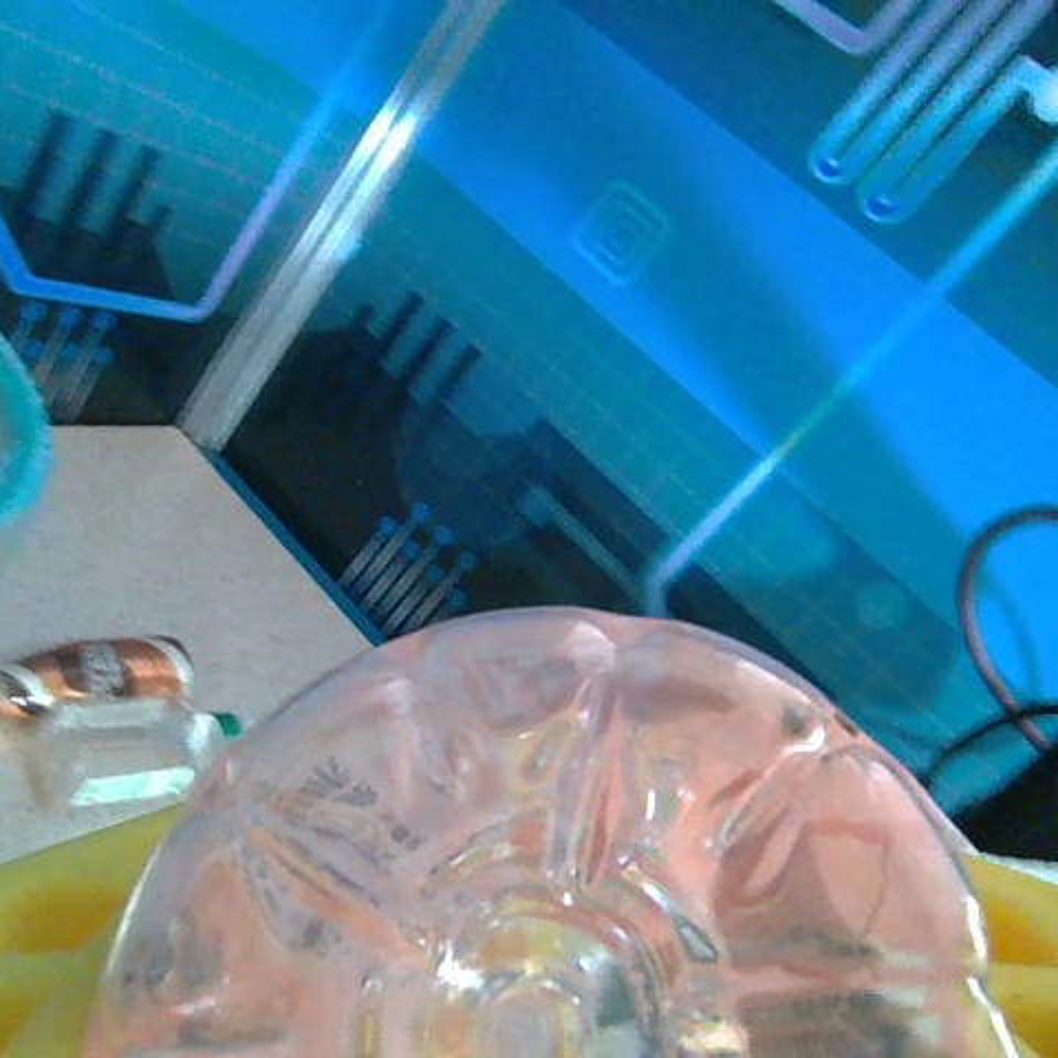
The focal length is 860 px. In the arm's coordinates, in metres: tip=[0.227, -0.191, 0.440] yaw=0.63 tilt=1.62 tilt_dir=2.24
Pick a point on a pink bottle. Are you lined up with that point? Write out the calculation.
Pink bottle: at (538, 860)
Where the gripper would land, going straight down: below the picture
Error right in the picture: about -0.009 m
Error up in the picture: about -0.021 m, ignoring height (the point only appears above the landing spot because of the viewpoint)
Picture right, in the arm's axes = (cos(yaw), sin(yaw)) = (cos(0.63), sin(0.63)) = (0.808, 0.589)
Picture up, in the arm's axes = (-sin(yaw), cos(yaw)) = (-0.589, 0.808)
Move = error right * picture right + error up * picture up = -0.009 * (0.808, 0.589) + (-0.021) * (-0.589, 0.808) = (0.005, -0.022) m
Goal = tip + move = (0.227, -0.191) + (0.005, -0.022) = (0.232, -0.213) m
Length of the move = sqrt(0.005^2 + (-0.022)^2) = 0.023 m
Lined up (within 0.02 m)? 0.023 >= 0.02, so no
